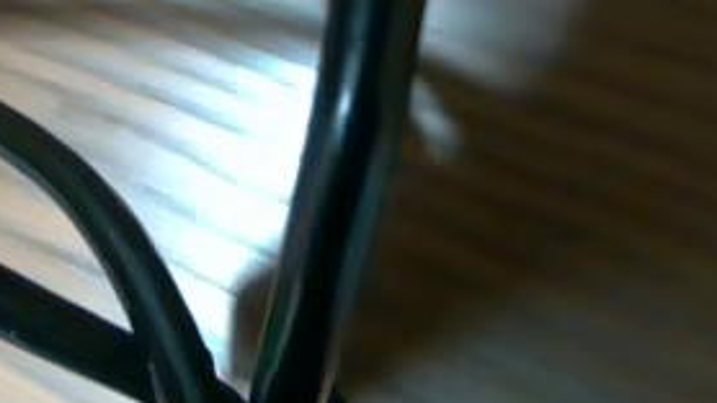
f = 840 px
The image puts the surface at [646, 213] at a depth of 79 mm.
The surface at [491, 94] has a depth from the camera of 79 mm.
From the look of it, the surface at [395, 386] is 95 mm from the camera.
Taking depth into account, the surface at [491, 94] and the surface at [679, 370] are 31 mm apart.
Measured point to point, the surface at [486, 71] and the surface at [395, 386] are 37 mm apart.
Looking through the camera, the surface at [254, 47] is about 84 mm away.
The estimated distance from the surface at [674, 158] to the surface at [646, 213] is 6 mm.
